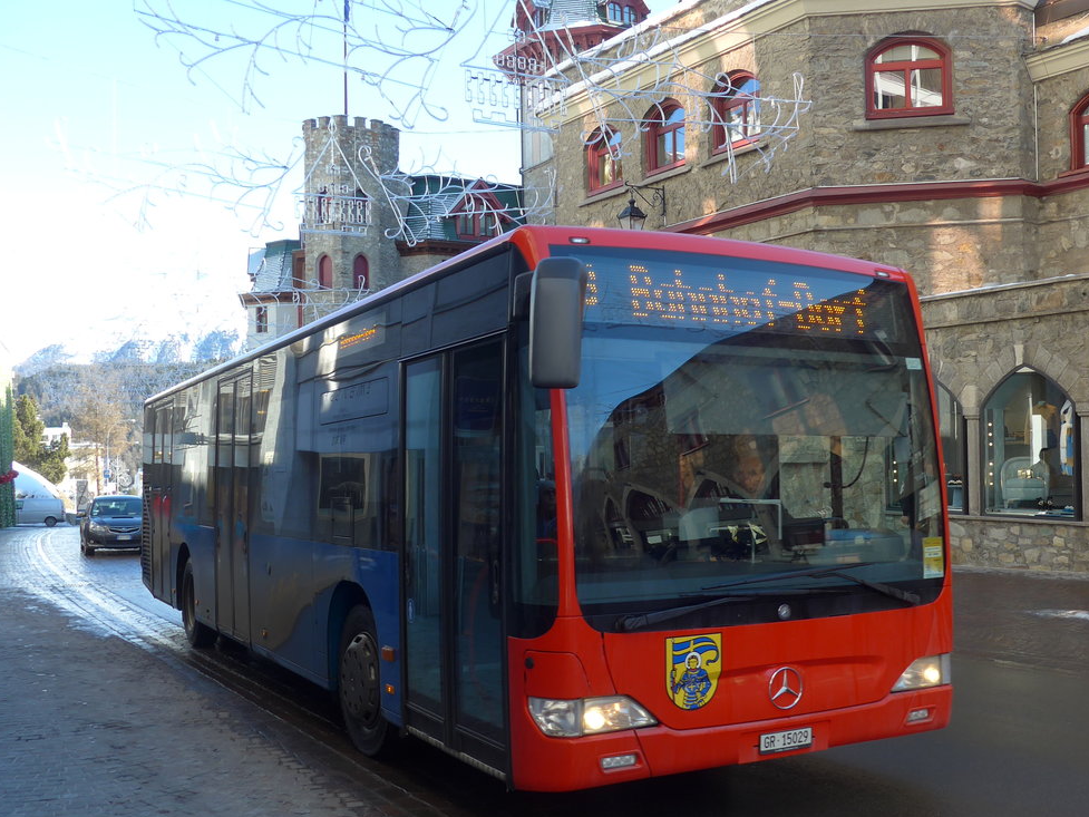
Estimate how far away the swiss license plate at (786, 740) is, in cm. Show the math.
Edges: (758, 745), (814, 737)
Physical span ≈ 27.0 cm
Span in pixels = √((814 − 758)² + (745 − 737)²) = 57 px
Focal length ≈ 1120 px
Distance = focal length × physical span / span in pixels = 1120 × 27.0 / 57 = 530.5 cm
